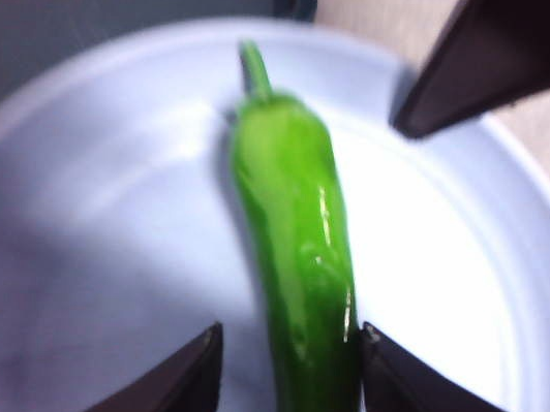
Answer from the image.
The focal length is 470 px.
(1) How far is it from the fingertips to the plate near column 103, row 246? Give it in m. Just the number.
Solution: 0.090
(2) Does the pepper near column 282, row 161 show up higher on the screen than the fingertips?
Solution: yes
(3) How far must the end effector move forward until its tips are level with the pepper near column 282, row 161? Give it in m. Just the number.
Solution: 0.036
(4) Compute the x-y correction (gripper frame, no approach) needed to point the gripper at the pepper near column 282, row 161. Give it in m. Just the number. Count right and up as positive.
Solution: (-0.004, 0.045)
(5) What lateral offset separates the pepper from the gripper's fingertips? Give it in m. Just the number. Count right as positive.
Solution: -0.004
